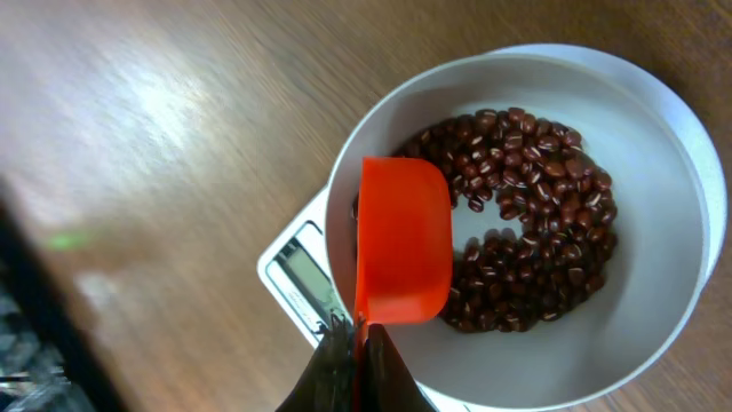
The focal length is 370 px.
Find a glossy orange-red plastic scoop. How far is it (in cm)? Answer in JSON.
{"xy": [405, 228], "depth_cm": 10.8}
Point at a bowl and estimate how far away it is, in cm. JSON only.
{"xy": [550, 366], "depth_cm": 13.5}
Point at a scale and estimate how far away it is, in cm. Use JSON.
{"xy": [293, 270], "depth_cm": 23.1}
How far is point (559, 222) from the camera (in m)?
0.148
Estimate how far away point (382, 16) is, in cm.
21.2
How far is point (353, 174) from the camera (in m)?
0.145
